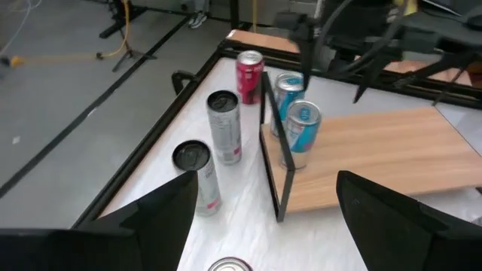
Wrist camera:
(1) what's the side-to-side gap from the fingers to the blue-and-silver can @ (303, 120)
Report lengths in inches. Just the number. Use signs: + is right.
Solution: 3.1
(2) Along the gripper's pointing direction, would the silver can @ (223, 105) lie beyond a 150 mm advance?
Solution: Yes.
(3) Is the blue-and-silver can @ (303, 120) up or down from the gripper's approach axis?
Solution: down
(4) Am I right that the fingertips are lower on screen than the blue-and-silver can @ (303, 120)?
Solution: Yes.
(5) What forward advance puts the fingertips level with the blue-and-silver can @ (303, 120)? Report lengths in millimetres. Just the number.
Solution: 251
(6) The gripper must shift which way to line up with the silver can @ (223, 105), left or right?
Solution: left
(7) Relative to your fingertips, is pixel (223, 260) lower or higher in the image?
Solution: Lower.
